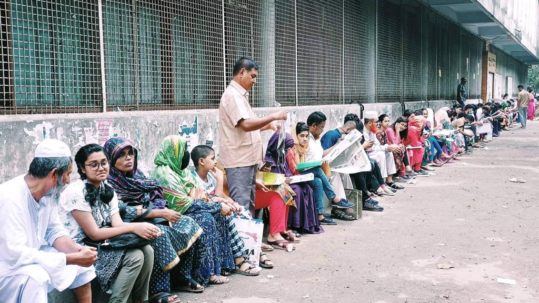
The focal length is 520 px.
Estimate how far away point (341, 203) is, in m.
6.613
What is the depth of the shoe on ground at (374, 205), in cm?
722.3
